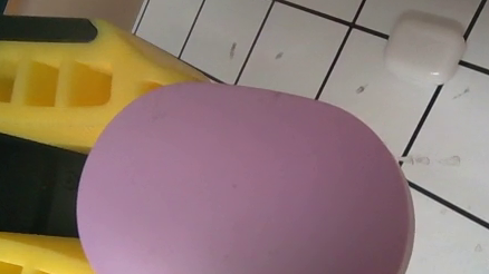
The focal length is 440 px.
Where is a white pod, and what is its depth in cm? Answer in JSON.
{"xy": [424, 46], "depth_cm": 33.6}
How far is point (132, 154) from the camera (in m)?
0.073
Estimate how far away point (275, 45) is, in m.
0.434
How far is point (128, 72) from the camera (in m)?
0.092
